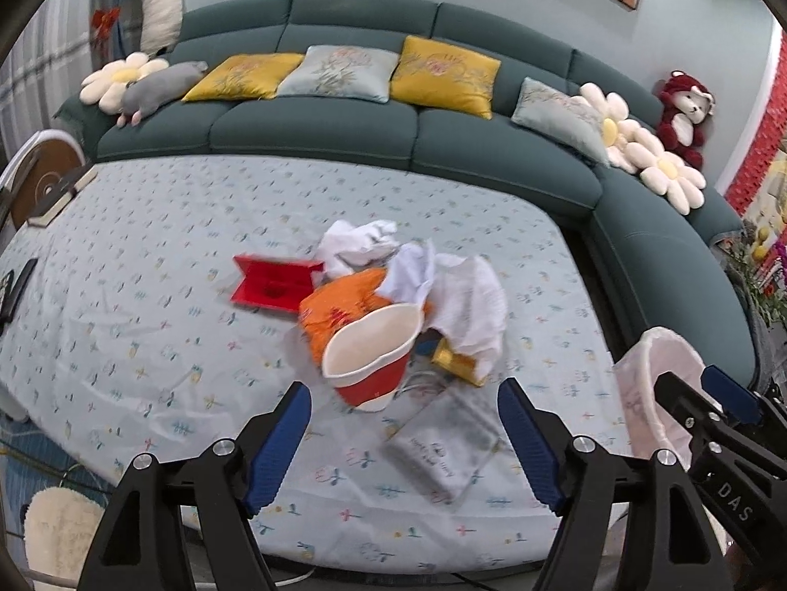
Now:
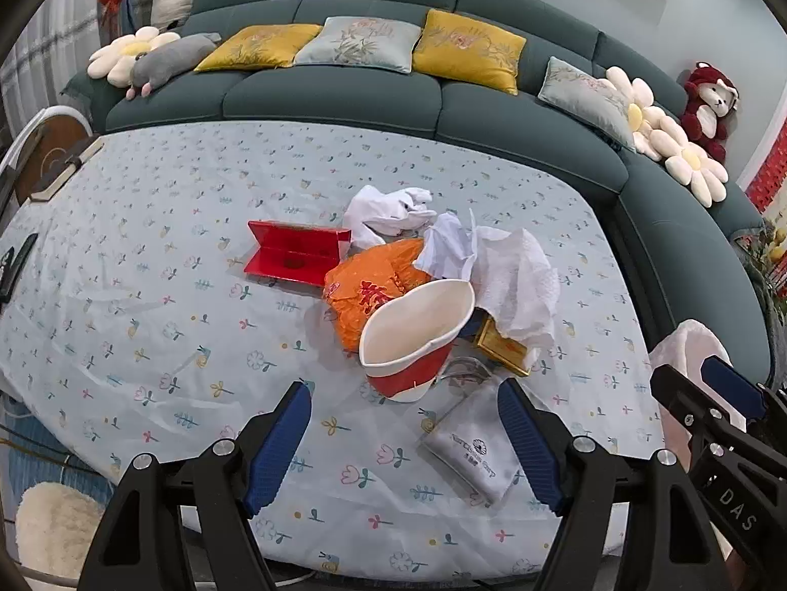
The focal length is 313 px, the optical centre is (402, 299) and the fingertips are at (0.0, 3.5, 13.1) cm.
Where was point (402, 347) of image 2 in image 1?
[359, 363]
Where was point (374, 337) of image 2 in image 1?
[335, 355]
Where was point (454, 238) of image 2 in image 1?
[412, 267]
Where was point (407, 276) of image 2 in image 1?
[373, 302]
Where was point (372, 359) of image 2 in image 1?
[333, 372]
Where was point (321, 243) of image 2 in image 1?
[297, 274]
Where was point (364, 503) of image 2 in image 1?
[336, 498]
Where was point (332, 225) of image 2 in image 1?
[308, 257]
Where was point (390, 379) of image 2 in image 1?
[351, 390]
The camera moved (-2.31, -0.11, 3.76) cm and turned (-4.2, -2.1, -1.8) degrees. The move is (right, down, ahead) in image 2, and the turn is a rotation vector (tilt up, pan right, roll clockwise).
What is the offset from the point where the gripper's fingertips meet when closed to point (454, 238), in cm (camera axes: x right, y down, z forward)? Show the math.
Same point in image 1: (412, 267)
Lens distortion: small
With the camera's turn undone = (412, 267) rotated by (4.2, 2.1, 1.8) degrees = (425, 244)
Shift in x = 425 - 454 = -29 px
Pixels from centre = 425 - 402 = 23 px
Depth = (focal length × move right - pixels from centre × move ahead) / shift = (313 × (-2.31) - 23 × 3.76) / (-29) = (-723.03 - 86.48) / (-29) = -809.51 / (-29) = 27.9 cm
Right of the camera = (x - centre x) × depth / focal length = (454 - 402) × 27.9 / 313 = 4.6 cm
Down from the camera = (y - centre y) × depth / focal length = (238 - 299) × 27.9 / 313 = -5.4 cm
Offset = (right, down, depth) - fingertips = (4.6, -5.4, 27.9) - (0.0, 3.5, 13.1) = (4.6, -8.9, 14.8) cm
If I closed now, would that point be between the fingertips? no
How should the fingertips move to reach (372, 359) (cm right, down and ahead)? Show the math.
Same point in image 1: (333, 372)
Lens distortion: too large to triangulate
Depth ≈ 16.4 cm
Right of the camera = (x - centre x) × depth / focal length = (372 - 402) × 16.4 / 313 = -1.6 cm
Down from the camera = (y - centre y) × depth / focal length = (359 - 299) × 16.4 / 313 = 3.1 cm
Offset = (right, down, depth) - fingertips = (-1.6, 3.1, 16.4) - (0.0, 3.5, 13.1) = (-1.6, -0.4, 3.3) cm
If I closed now, would that point be between the fingertips? no
